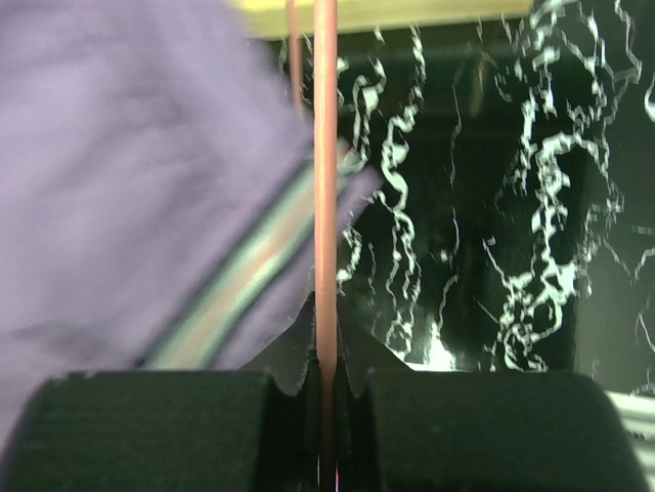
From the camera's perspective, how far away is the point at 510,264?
1.169 feet

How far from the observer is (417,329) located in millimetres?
380

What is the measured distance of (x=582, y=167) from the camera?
33.9 cm

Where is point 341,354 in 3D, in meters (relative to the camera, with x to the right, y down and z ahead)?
(0.002, 0.023, 0.089)

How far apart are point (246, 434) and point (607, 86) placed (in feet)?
1.36

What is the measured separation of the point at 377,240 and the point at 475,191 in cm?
10.1

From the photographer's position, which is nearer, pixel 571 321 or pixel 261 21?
pixel 571 321

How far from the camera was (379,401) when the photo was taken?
0.108 feet

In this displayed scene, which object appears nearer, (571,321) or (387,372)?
(387,372)

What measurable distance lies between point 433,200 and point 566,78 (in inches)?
5.98

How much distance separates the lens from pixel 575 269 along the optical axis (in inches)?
13.43

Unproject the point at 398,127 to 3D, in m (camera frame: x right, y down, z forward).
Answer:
(0.064, -0.118, 0.384)

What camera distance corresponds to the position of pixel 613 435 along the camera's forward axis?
0.102 ft

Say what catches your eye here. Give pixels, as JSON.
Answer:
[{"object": "pink wire hanger", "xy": [324, 155]}]

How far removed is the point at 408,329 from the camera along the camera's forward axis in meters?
0.38

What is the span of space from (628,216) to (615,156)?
52 millimetres

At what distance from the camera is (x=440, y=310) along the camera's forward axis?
373 mm

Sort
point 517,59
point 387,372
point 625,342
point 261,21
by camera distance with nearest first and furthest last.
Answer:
point 387,372, point 625,342, point 517,59, point 261,21
